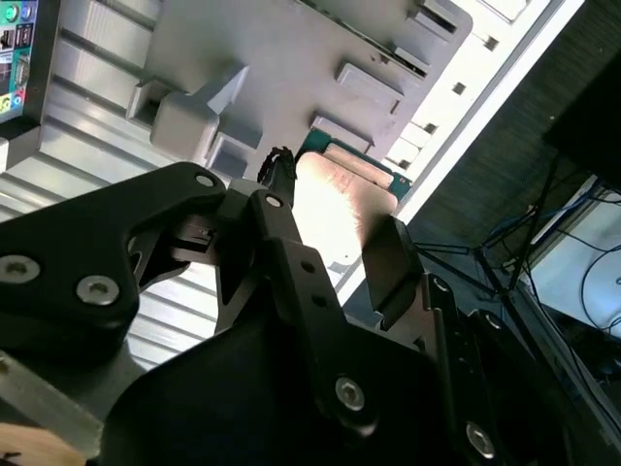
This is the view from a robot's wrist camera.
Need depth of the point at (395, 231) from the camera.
Approx. 147 mm
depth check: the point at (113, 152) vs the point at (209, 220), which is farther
The point at (113, 152)
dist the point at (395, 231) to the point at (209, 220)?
Approx. 73 mm
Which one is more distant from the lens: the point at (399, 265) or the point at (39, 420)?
The point at (399, 265)
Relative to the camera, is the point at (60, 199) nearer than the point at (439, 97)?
No
